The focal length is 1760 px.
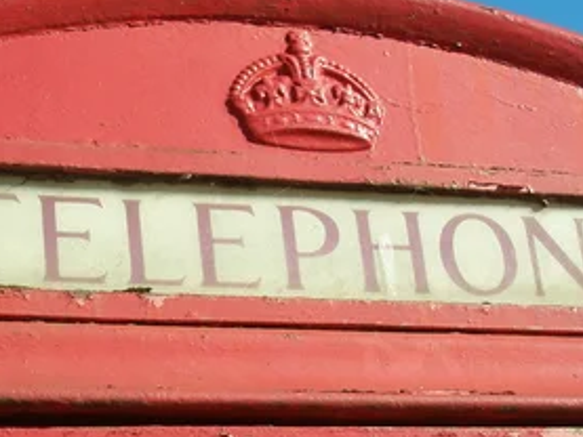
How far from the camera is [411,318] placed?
8.57 feet

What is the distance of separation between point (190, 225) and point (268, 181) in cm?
15

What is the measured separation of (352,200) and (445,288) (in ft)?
0.64

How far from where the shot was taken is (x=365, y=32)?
2870mm

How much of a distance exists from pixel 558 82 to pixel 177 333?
0.88 metres

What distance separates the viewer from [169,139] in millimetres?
2637

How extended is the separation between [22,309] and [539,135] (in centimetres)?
94

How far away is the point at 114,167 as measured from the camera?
2572 millimetres

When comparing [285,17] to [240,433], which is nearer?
[240,433]

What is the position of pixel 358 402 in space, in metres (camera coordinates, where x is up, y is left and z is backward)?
(-0.26, -0.09, -2.47)

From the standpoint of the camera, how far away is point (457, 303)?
105 inches

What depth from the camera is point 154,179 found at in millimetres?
2599

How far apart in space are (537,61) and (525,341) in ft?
1.78

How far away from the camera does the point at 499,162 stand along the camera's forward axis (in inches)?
111

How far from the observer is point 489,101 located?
289 centimetres

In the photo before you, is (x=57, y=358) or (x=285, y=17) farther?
(x=285, y=17)

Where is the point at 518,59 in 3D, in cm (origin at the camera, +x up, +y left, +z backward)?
(26, -38, -295)

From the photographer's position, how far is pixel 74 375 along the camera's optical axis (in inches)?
93.3

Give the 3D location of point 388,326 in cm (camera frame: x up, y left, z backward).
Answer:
(-16, -14, -259)

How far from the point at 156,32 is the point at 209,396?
65 cm
